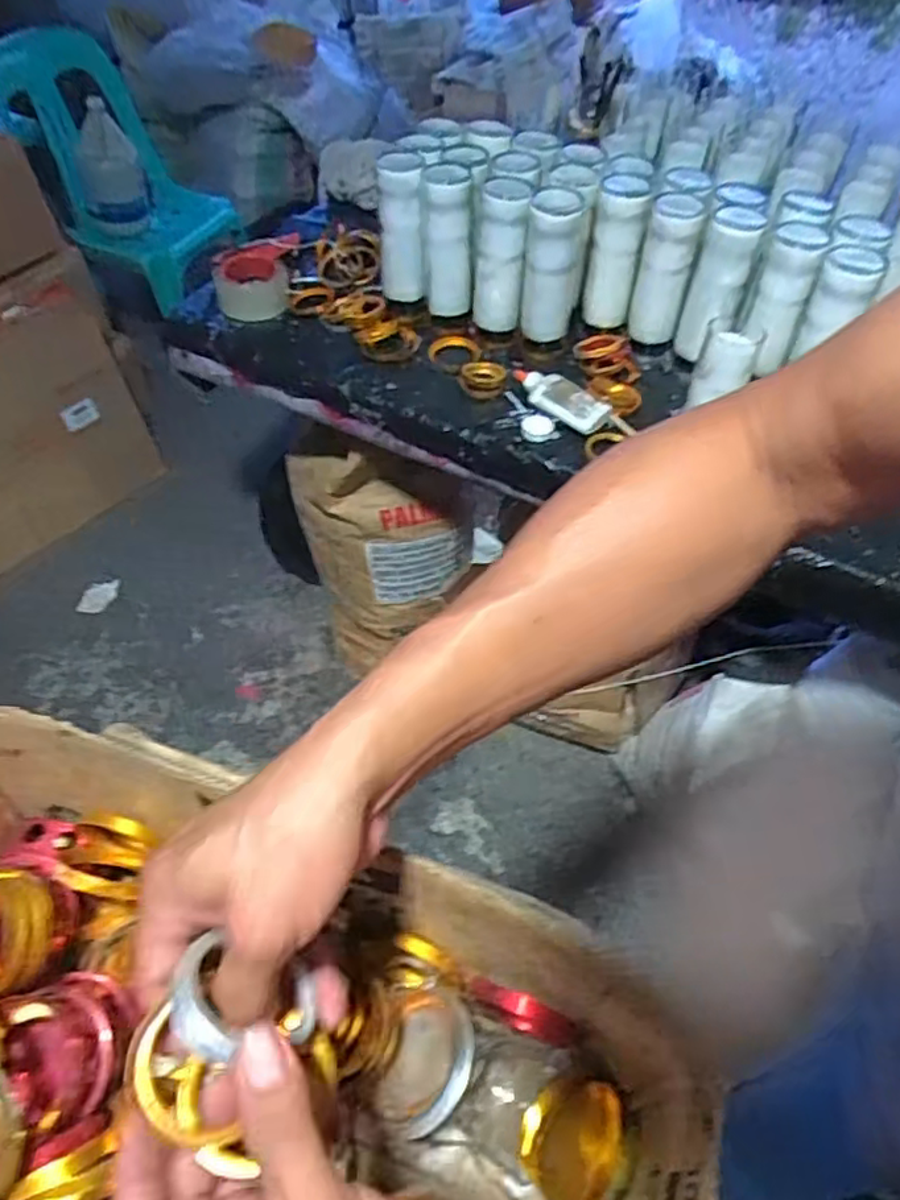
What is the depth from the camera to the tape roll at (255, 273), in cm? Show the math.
Edges: (257, 240), (256, 323)
Physical size parallel to the image plane ~ 12.5 cm
Size in the image = sqrt((257 - 256)**2 + (323 - 240)**2) = 83 px
Focal length ~ 750 px
Distance from the camera = focal length * physical size / size in the image = 750 * 12.5 / 83 = 113.0 cm
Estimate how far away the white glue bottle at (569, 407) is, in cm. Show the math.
Edges: (514, 372), (606, 425)
Physical size parallel to the image plane ~ 14.1 cm
Size in the image = sqrt((606 - 514)**2 + (425 - 372)**2) = 106 px
Distance from the camera = focal length * physical size / size in the image = 750 * 14.1 / 106 = 99.8 cm
